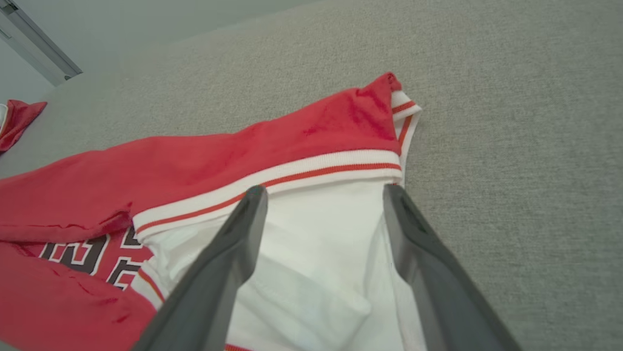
Prompt: If you measured straight from the garment at (168, 171) to the surface at (507, 259) with a ruler, what would you get, in mm? Digits only.
Response: 208

Prompt: Please tell me whether the surface at (321, 251) or the garment at (168, 171) is farther from the camera.
Response: garment at (168, 171)

Prompt: How far does the surface at (7, 249) lie from the point of view of this shot, in mm? Digits only.
Response: 245

Prompt: Say which is more distant from the camera: the surface at (250, 90) or the surface at (507, 259).
Response: surface at (250, 90)

